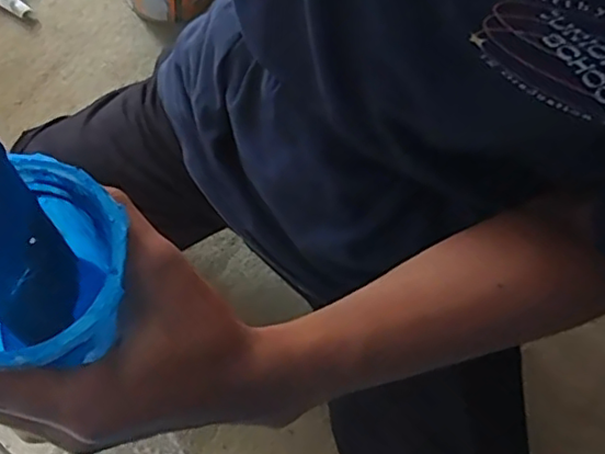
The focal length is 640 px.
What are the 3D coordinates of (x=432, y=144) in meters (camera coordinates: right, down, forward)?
(0.071, -0.048, 0.385)

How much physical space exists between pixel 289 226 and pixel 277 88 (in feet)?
0.35

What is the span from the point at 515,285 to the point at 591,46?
5.10 inches

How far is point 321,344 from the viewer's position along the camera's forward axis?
0.962ft

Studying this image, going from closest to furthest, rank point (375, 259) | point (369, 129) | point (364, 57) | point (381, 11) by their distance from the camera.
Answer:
point (381, 11), point (364, 57), point (369, 129), point (375, 259)

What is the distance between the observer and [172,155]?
20.95 inches

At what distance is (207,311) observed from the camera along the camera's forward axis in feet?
0.87

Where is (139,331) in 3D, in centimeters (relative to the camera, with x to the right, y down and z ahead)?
(-6.6, 4.2, 25.1)

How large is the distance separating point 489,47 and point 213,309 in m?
0.16

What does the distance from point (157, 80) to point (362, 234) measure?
0.24 metres

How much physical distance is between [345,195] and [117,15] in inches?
21.36

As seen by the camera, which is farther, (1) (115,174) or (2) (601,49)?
(1) (115,174)

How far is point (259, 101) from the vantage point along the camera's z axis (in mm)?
467

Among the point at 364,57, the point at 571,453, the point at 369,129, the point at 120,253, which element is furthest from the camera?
the point at 571,453

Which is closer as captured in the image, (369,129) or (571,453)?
(369,129)

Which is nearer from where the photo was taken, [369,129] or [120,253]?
[120,253]

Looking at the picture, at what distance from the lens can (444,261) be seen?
36.6cm

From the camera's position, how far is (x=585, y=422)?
0.82 meters

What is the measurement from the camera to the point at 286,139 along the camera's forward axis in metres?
0.46

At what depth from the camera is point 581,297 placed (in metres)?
0.36

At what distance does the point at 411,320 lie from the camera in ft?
1.05

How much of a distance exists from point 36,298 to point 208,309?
2.82 inches

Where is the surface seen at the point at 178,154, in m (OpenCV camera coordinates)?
(-0.108, -0.063, 0.533)
